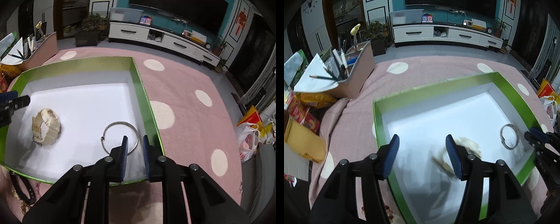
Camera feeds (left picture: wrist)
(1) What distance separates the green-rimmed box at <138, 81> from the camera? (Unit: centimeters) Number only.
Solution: 16.7
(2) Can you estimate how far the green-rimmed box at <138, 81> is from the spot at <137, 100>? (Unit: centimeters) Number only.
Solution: 3.2
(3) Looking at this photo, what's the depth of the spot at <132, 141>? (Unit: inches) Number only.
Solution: 6.8
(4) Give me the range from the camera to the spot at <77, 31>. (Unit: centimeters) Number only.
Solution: 190.8
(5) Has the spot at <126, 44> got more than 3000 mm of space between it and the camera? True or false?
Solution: false
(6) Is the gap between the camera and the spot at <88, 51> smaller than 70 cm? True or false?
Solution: true
